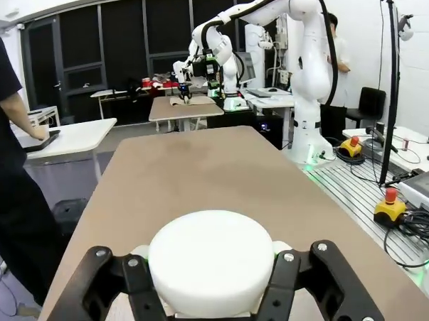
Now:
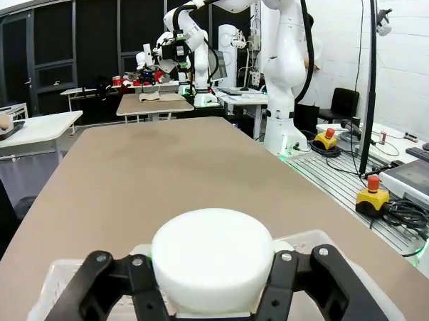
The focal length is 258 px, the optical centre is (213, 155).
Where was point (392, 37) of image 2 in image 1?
[415, 37]
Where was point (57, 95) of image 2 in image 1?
[87, 97]
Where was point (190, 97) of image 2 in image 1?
[219, 100]
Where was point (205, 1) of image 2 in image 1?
[231, 17]
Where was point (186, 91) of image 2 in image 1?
[215, 94]
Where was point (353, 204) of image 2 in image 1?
[372, 214]
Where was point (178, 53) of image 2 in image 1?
[209, 71]
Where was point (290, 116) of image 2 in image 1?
[316, 126]
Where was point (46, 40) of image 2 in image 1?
[74, 44]
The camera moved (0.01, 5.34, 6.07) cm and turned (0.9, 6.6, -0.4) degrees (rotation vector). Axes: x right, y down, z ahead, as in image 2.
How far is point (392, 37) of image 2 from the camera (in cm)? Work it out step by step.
In image 1: (415, 37)
Lens distortion: too large to triangulate
Depth by eye ≈ 207.3 cm
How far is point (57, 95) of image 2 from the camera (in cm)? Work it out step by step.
In image 1: (87, 97)
Lens distortion: too large to triangulate
Depth by eye ≈ 407.4 cm
